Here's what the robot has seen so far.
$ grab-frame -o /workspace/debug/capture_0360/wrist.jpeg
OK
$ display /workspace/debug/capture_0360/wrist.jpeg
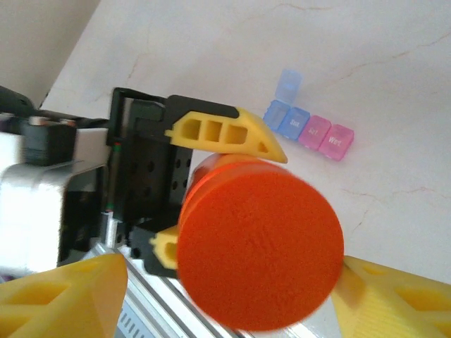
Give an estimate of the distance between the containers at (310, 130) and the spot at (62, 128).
29.2 cm

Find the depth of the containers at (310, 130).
34.4 cm

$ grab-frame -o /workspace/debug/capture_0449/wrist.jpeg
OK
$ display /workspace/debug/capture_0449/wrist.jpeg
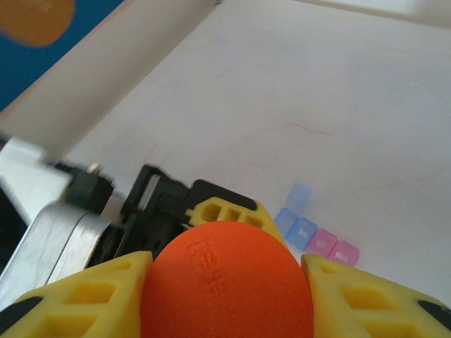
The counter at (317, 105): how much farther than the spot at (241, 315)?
41.7 cm

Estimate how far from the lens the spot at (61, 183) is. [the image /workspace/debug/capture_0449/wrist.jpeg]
10.5 cm

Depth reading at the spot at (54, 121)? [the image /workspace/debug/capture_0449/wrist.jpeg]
65.6 cm

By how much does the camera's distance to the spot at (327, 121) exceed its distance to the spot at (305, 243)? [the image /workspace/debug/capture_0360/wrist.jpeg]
25.9 cm

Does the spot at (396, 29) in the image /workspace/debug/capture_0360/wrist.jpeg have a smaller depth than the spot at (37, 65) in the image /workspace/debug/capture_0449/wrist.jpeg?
yep

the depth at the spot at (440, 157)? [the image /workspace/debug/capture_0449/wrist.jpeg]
38.2 cm

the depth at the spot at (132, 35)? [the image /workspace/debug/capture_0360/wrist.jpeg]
53.9 cm

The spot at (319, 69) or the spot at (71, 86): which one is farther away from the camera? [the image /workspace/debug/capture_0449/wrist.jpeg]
the spot at (71, 86)

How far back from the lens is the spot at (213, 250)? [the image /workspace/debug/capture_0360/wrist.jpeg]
7.6 cm

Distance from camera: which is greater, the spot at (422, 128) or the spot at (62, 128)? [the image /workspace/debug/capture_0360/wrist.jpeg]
the spot at (422, 128)

